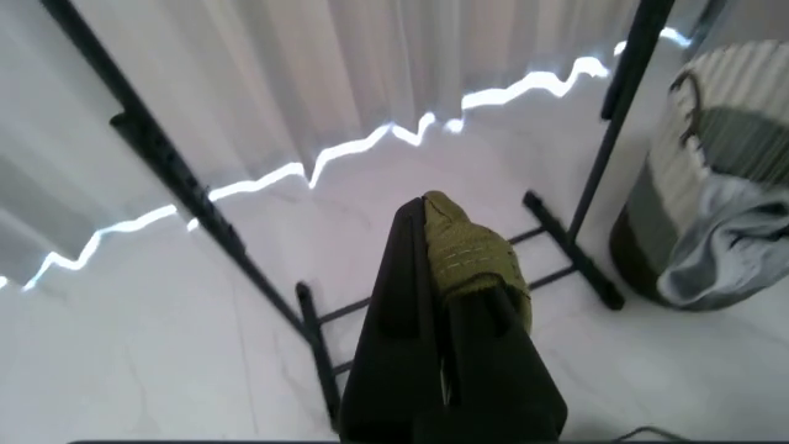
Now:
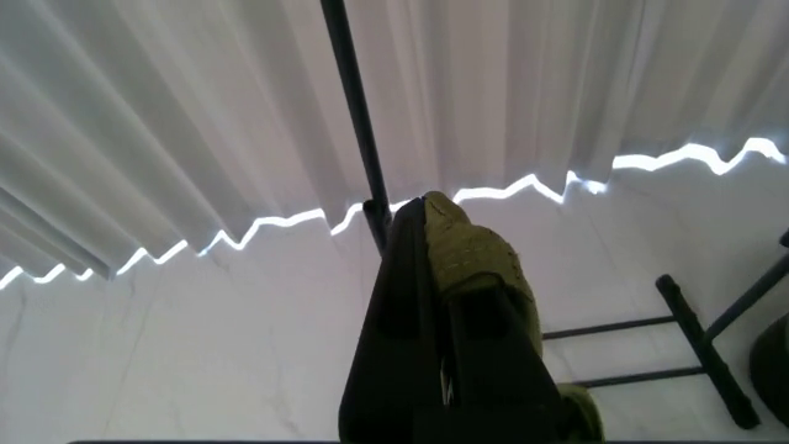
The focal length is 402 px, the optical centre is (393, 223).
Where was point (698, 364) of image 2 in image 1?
[570, 263]
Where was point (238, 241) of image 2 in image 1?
[75, 258]
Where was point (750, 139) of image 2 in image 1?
[577, 60]
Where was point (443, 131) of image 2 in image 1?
[283, 87]
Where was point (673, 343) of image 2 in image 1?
[546, 251]
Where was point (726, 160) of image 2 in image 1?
[564, 80]
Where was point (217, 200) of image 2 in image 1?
[28, 215]
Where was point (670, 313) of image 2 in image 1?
[539, 225]
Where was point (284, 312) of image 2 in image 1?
[141, 326]
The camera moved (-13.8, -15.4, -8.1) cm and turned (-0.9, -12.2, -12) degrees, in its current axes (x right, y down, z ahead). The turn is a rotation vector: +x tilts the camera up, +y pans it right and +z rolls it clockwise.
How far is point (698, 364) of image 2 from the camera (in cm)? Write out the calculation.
Match in image 1: (570, 263)
Lens distortion: small
With the camera's turn undone = (570, 263) rotated by (0.9, 12.2, 12) degrees = (670, 311)
Shift in y = 311 - 364 = -53 px
Pixels from centre = 311 - 223 = 88 px
Depth = (focal length * move down - pixels from centre * move ahead) / shift = (402 * (-15.4) - 88 * (-8.1)) / (-53) = (-6190.8 - (-712.8)) / (-53) = -5478 / (-53) = 103.4 cm
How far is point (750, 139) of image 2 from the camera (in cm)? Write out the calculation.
Match in image 1: (577, 60)
Lens distortion: small
With the camera's turn undone = (577, 60) rotated by (0.9, 12.2, 12) degrees = (732, 86)
Shift in y = 86 - 139 = -53 px
Pixels from centre = 86 - 223 = -137 px
Depth = (focal length * move down - pixels from centre * move ahead) / shift = (402 * (-15.4) - (-137) * (-8.1)) / (-53) = (-6190.8 - 1109.7) / (-53) = -7300.5 / (-53) = 137.7 cm
